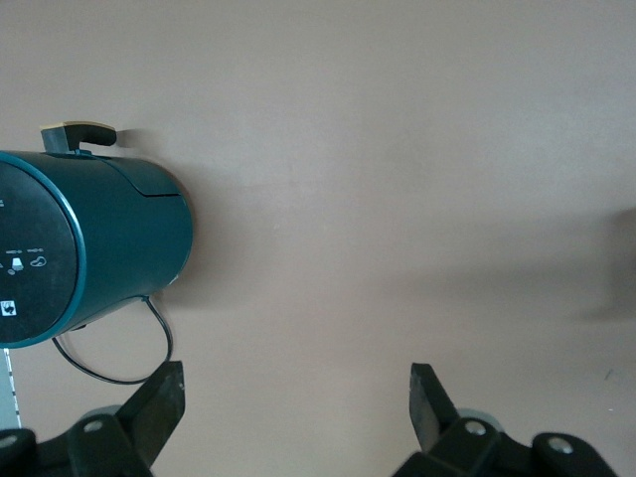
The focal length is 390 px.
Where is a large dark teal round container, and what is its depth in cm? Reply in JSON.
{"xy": [95, 228], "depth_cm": 40.8}
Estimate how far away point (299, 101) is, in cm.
59.1
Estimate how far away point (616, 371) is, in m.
0.590
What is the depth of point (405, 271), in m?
0.606
